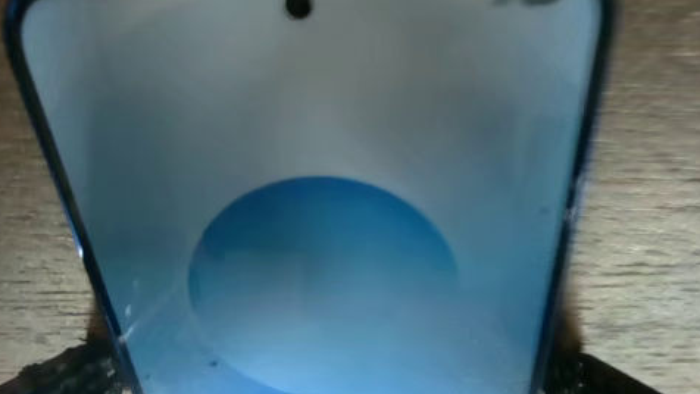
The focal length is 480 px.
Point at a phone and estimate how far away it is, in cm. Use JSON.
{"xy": [315, 115], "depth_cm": 6.6}
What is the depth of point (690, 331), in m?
0.091
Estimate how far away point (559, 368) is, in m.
0.095
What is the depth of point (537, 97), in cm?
6.5
